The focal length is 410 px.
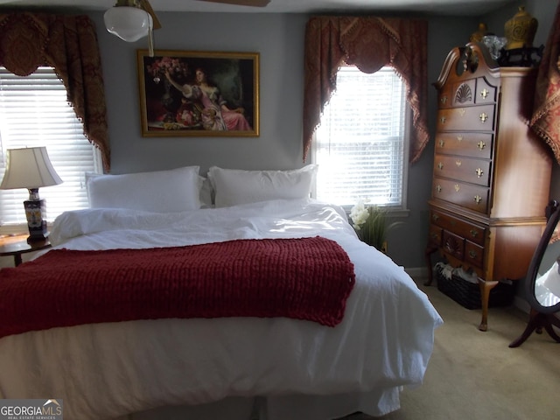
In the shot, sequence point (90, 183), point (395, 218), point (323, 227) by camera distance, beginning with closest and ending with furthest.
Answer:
point (323, 227)
point (90, 183)
point (395, 218)

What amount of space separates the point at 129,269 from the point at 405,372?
1.27 meters

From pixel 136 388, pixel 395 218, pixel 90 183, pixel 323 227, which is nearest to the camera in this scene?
pixel 136 388

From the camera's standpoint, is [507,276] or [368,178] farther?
[368,178]

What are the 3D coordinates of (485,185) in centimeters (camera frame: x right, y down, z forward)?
(134, -16, 267)

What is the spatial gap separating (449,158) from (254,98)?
1621 mm

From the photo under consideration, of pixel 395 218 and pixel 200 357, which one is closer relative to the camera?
pixel 200 357

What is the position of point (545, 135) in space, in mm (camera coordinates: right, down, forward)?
(1641, -462, 2527)

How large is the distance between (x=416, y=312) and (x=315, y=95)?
83.5 inches

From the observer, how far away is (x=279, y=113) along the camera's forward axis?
11.4 ft

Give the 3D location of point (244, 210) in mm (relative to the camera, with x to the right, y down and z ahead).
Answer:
(-254, 3, 2932)

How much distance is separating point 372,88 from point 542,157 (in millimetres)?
1443

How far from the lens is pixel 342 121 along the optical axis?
355cm

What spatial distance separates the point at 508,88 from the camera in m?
2.54

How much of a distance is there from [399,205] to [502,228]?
115 cm

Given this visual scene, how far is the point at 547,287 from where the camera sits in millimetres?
2459

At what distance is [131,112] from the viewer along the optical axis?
3.33 m

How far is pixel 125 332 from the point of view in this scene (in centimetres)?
165

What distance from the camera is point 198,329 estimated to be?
168cm

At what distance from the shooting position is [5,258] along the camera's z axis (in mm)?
3408

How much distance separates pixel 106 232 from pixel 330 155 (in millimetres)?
1956

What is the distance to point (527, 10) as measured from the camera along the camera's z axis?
2.96 meters

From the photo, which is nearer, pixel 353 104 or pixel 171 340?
pixel 171 340
